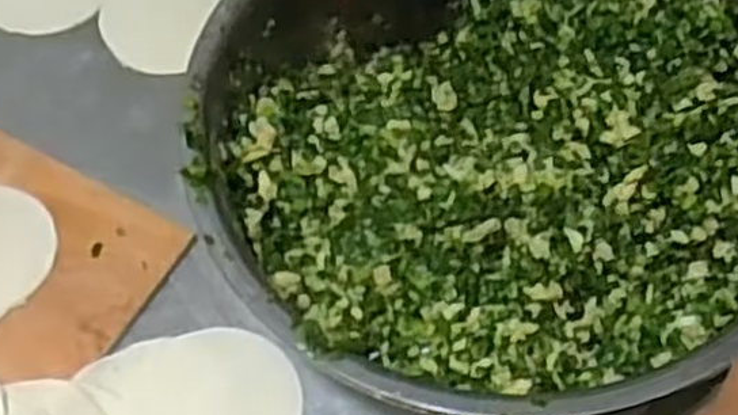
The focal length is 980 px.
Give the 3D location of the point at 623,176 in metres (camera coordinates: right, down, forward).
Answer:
(0.117, -0.014, 0.439)

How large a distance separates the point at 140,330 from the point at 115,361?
0.018m

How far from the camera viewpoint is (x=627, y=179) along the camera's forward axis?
438 millimetres

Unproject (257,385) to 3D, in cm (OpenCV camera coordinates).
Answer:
(-5.0, 8.2, 45.6)

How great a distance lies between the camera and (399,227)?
16.76 inches

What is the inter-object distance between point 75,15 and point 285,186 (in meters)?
0.199

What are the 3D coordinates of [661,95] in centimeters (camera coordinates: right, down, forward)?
(14.4, -5.5, 47.0)

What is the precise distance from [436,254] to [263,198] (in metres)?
0.084

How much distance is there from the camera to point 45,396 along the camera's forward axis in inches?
17.71

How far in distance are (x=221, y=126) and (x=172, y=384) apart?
4.76 inches

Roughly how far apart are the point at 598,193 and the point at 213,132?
173 mm

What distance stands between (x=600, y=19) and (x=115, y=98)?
0.859ft

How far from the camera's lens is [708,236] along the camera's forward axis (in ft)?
1.428

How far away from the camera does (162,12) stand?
1.864 feet

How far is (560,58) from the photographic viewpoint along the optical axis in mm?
473

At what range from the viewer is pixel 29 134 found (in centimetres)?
53.8

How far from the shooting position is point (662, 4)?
1.542 ft

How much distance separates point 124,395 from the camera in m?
0.454
